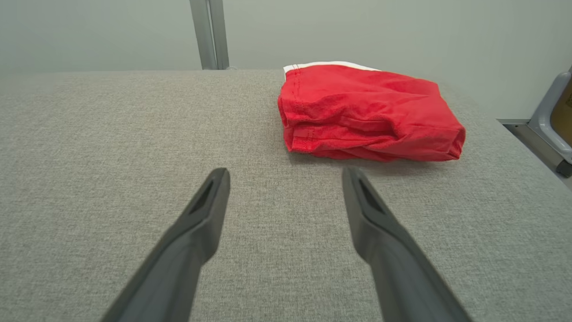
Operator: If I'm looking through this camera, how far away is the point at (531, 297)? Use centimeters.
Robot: 18.3
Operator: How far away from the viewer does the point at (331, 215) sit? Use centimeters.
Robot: 21.5
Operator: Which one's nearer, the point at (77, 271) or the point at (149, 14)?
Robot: point at (77, 271)
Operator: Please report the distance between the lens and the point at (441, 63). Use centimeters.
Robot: 74.0
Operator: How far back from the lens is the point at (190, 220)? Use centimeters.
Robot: 8.3
